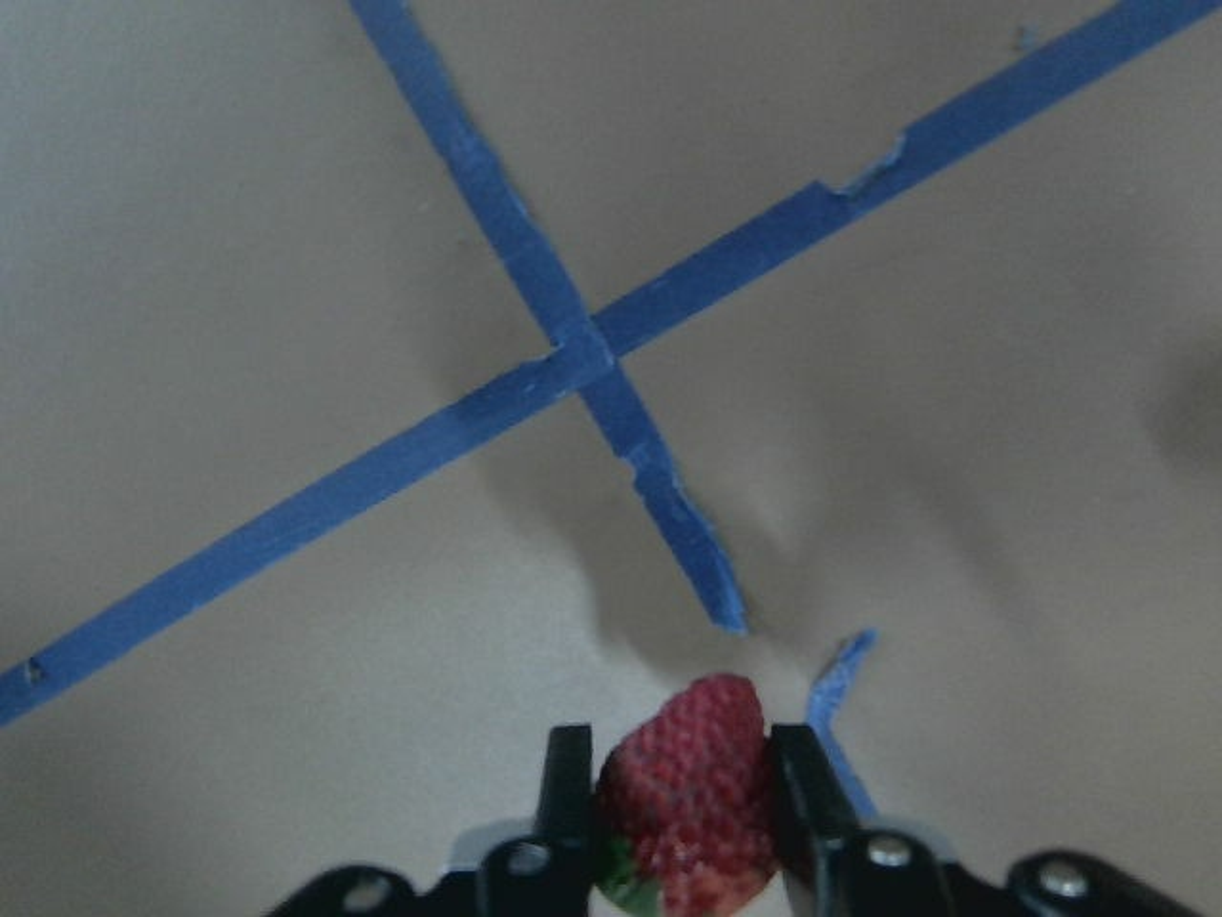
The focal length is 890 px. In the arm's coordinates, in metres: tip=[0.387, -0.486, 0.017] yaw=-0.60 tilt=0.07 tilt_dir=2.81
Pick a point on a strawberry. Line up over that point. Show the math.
Strawberry: pixel (684, 784)
Going straight down, the gripper lands at: (681, 781)
Gap right in the image ≈ 0.000 m
Gap up in the image ≈ 0.011 m
Image right, in the arm's axes = (cos(yaw), sin(yaw)) = (cos(-0.60), sin(-0.60)) = (0.825, -0.565)
Image up, in the arm's axes = (-sin(yaw), cos(yaw)) = (0.565, 0.825)
Move = gap right × image right + gap up × image up = 0.000 × (0.825, -0.565) + 0.011 × (0.565, 0.825) = (0.006, 0.009) m
Goal = tip + move = (0.387, -0.486) + (0.006, 0.009) = (0.393, -0.477) m
Distance to move = √(0.006² + 0.009²) = 0.011 m
Lined up before the move (within 0.02 m)? 0.011 < 0.02, so yes
